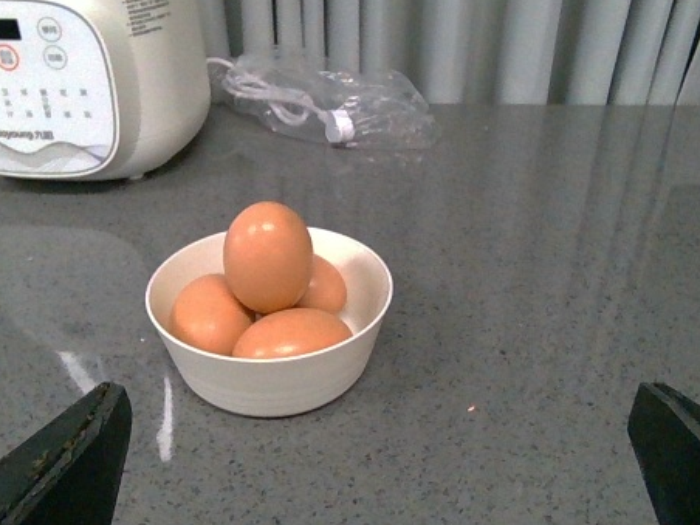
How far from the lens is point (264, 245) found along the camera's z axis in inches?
10.83

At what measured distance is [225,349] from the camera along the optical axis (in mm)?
284

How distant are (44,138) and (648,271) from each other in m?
0.441

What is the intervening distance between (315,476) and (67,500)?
0.627ft

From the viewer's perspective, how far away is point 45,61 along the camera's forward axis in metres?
0.429

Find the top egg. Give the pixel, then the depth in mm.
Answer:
(268, 256), 276 mm

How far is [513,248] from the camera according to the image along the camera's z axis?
1.416ft

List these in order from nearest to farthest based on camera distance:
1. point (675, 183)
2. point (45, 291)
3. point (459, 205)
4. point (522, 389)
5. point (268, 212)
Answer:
point (268, 212), point (522, 389), point (45, 291), point (459, 205), point (675, 183)

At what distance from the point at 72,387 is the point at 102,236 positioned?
0.164 metres

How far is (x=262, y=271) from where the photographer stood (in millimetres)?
277

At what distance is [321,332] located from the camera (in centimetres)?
27.7

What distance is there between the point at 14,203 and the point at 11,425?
266 millimetres

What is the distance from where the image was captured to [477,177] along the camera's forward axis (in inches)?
21.31

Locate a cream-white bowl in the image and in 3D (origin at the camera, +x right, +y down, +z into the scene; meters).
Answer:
(273, 364), at (-0.032, 0.042, 0.252)

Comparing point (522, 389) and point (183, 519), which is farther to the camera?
point (522, 389)

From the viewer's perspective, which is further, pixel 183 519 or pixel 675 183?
pixel 675 183

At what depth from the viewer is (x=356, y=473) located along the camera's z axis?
0.261m

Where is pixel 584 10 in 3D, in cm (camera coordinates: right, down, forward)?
(26.4, -28.5, 70.5)

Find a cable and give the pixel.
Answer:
(341, 126)

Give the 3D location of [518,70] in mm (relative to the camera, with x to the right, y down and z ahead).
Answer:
(195, -225, 728)
